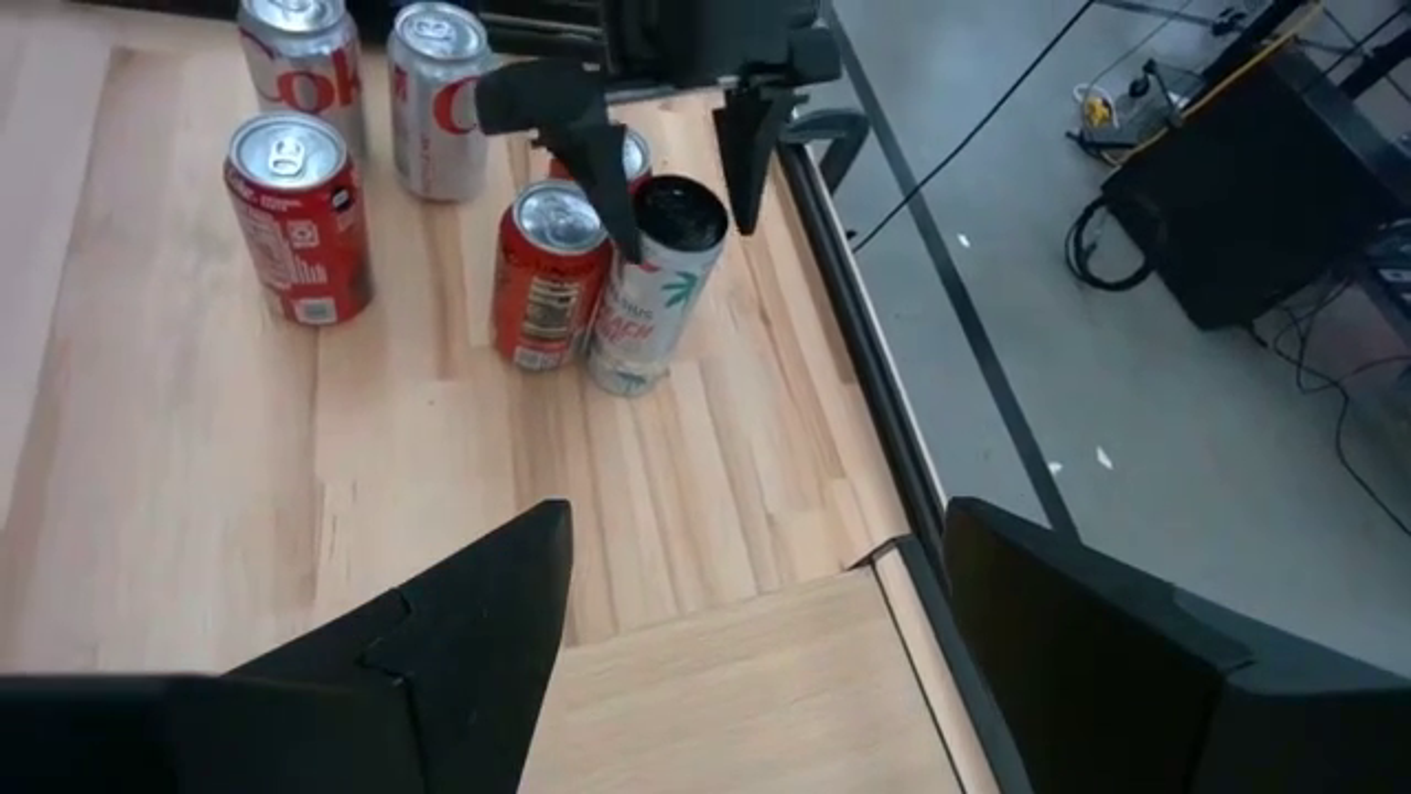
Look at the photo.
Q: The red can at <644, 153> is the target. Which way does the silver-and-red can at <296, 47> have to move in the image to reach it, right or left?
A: Right
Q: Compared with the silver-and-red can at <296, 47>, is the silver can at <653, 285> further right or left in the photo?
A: Right
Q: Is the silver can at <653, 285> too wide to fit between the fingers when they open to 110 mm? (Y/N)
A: N
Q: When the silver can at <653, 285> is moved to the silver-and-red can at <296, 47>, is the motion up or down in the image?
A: Up
